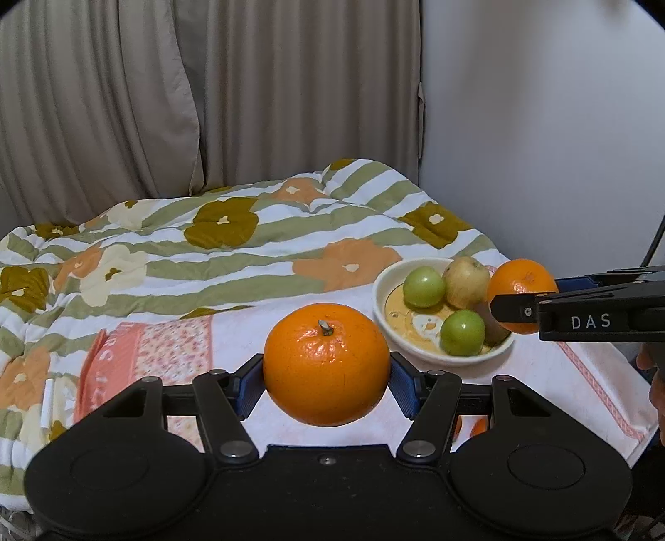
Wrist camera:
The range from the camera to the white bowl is 43 cm.
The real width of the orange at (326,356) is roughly 5 cm.
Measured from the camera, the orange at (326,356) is 12 cm away.
